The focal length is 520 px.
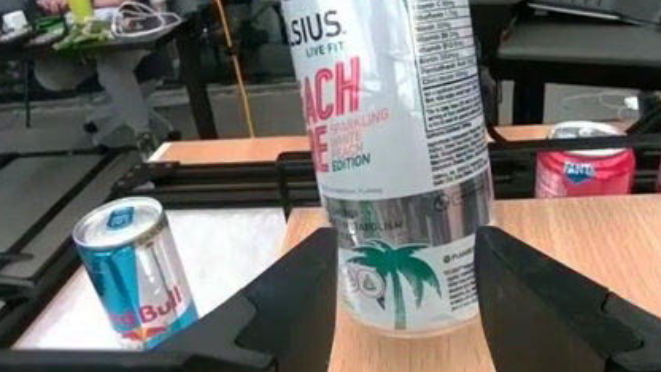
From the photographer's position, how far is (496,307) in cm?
9.1

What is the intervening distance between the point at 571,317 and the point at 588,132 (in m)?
0.337

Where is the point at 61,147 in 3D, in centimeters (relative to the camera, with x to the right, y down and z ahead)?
(-154.7, -22.8, 301.3)

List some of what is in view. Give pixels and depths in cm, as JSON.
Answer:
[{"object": "tall white can", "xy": [390, 105], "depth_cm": 13.9}]

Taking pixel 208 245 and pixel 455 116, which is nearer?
pixel 455 116

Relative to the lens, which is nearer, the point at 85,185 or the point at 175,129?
the point at 85,185

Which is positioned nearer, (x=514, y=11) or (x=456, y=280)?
(x=456, y=280)

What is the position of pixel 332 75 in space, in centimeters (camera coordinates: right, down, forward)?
(0.1, -3.1, 14.3)

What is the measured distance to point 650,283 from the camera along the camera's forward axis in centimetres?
19.5

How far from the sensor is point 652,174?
46.6cm

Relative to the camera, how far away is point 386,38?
0.136 metres

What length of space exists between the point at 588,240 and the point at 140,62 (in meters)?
2.793

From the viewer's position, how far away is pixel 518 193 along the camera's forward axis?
482 millimetres

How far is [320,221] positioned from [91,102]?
356.2 cm

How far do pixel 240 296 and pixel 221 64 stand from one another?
3338 millimetres

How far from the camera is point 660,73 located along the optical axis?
2.110ft

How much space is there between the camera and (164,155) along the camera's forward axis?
716mm

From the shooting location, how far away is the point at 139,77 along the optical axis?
8.862 feet
